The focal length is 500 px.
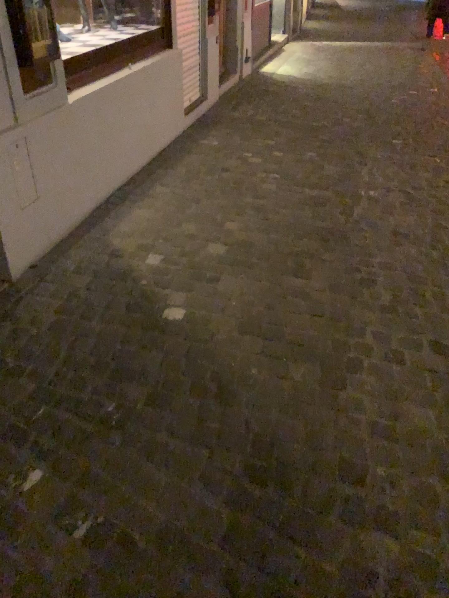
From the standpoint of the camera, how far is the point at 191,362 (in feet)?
6.20

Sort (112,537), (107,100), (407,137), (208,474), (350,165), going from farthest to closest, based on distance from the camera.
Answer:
(407,137) → (350,165) → (107,100) → (208,474) → (112,537)

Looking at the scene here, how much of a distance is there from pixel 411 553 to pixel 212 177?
2.77 m

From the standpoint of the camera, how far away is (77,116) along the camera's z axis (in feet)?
8.69

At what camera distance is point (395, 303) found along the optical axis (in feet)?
7.54

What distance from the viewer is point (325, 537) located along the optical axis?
1330 millimetres

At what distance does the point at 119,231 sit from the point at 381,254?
56.5 inches

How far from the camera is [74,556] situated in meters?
1.27

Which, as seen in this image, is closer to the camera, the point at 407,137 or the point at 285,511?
the point at 285,511

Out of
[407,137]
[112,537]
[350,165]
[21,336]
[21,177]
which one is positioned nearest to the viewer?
[112,537]

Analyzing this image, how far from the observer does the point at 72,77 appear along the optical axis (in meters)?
2.87

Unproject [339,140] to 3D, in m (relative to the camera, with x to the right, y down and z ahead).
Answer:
(1.05, -1.38, 4.54)

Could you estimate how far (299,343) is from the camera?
2.02 meters

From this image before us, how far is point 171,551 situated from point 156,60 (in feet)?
11.3

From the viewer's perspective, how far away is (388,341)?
6.76 feet

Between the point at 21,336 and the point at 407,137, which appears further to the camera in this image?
the point at 407,137

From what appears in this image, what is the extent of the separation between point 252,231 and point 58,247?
1.07 m

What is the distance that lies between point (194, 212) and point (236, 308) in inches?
40.5

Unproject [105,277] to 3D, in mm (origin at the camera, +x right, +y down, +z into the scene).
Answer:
(-555, -68, 2350)

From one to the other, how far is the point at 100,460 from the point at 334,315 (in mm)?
1177

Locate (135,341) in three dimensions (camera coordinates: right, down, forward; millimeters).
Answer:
(-346, 191, 1970)

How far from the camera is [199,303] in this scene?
2219mm

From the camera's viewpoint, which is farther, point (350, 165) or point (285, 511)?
point (350, 165)
